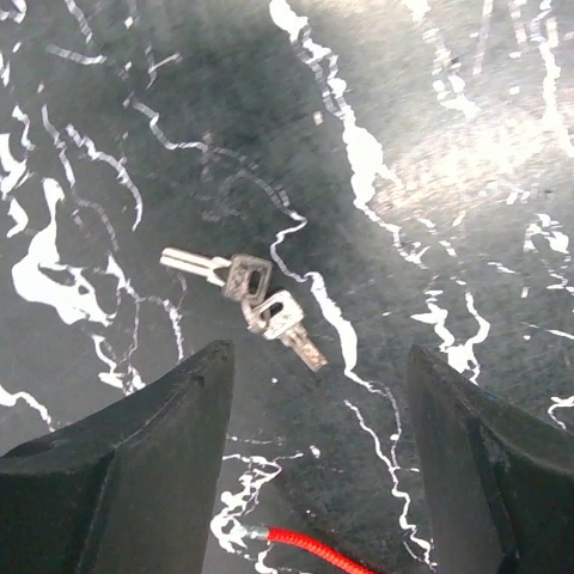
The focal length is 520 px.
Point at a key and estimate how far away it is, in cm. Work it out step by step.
Pixel: (248, 278)
Edges: (160, 257), (268, 284)
Size in pixels = sqrt((268 - 160)**2 + (284 - 257)**2) = 111 px
True size ~ 4.2 cm
Depth = focal length * true size / size in pixels = 520 * 4.2 / 111 = 19.7 cm
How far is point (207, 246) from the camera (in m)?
0.194
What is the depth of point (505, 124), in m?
0.181
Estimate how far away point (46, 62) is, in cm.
16.3
